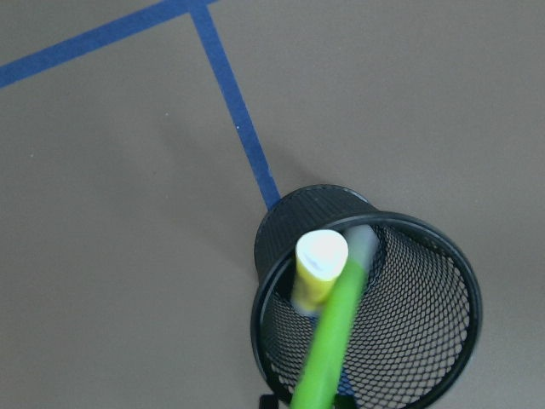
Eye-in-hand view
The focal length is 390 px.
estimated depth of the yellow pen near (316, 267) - 0.14 meters.
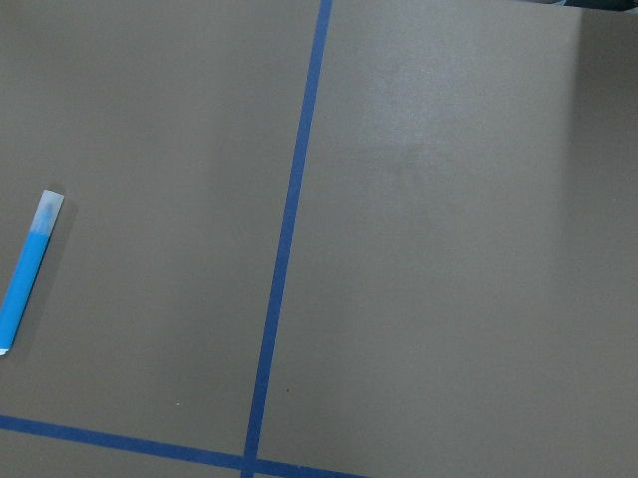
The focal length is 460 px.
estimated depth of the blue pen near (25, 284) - 0.36 meters.
